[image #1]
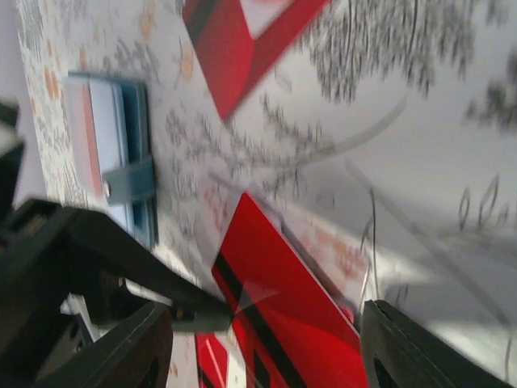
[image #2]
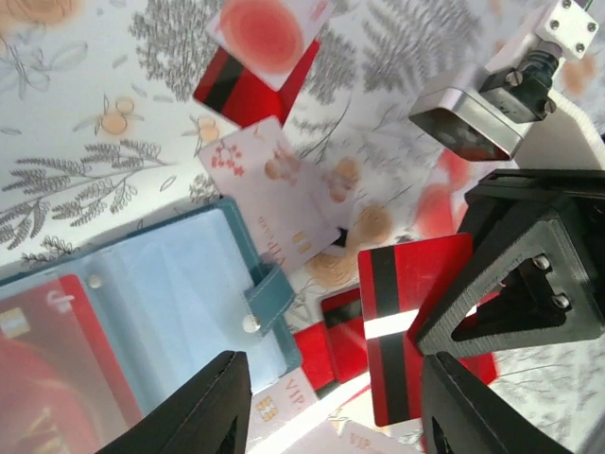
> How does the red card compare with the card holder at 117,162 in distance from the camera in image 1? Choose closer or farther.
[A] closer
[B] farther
A
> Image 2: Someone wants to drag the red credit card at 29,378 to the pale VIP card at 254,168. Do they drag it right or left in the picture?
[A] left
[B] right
B
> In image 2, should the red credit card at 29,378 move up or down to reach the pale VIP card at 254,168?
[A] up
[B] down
A
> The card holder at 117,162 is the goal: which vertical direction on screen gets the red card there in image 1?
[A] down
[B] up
B
